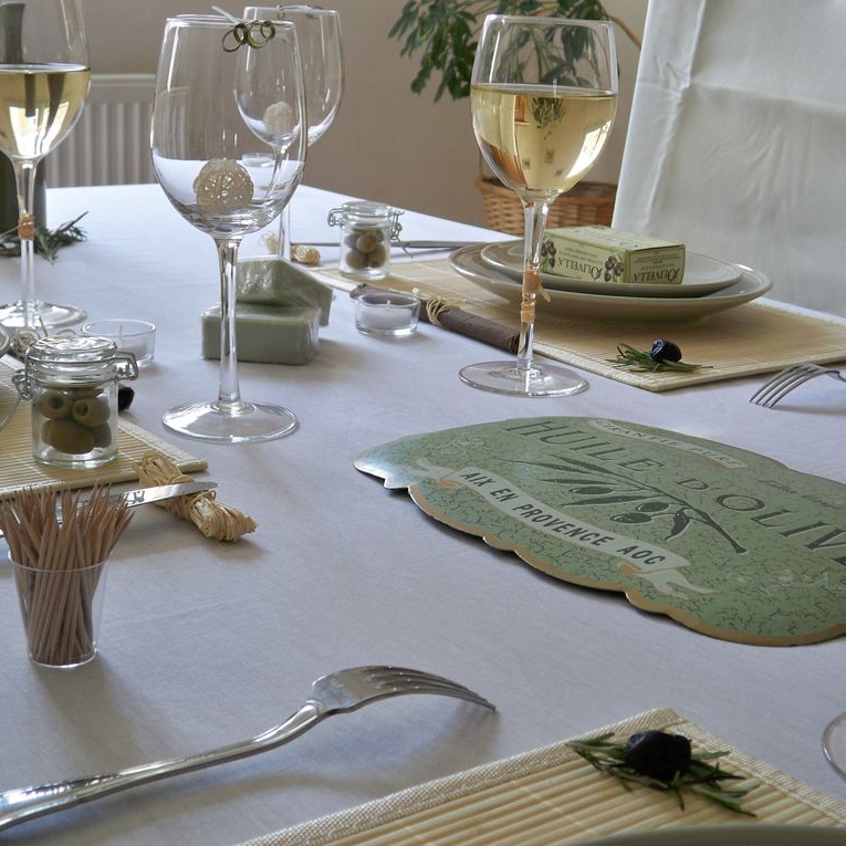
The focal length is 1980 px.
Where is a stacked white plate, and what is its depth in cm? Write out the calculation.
Location: (613, 295)
Edge pixels: (453, 267), (769, 289)
Size in the image = √((769 - 453)² + (289 - 267)²) = 317 px
Real size ≈ 21.4 cm
Depth = focal length × real size / size in the image = 1980 × 21.4 / 317 = 133.7 cm
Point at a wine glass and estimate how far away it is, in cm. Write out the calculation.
Location: (229, 174)
Edge pixels: (229, 21), (229, 441)
Size in the image = 441 - 21 = 420 px
Real size ≈ 22.0 cm
Depth = focal length × real size / size in the image = 1980 × 22.0 / 420 = 103.7 cm
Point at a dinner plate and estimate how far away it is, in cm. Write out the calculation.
Location: (615, 303)
Edge pixels: (453, 268), (764, 292)
Size in the image = √((764 - 453)² + (292 - 268)²) = 312 px
Real size ≈ 21.0 cm
Depth = focal length × real size / size in the image = 1980 × 21.0 / 312 = 133.3 cm
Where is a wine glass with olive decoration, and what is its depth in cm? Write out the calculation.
Location: (541, 150)
Edge pixels: (521, 394), (547, 18)
Size in the image = √((547 - 521)² + (394 - 18)²) = 377 px
Real size ≈ 22.9 cm
Depth = focal length × real size / size in the image = 1980 × 22.9 / 377 = 120.3 cm
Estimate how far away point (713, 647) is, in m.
0.895
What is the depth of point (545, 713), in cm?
84.4
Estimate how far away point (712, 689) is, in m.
0.867
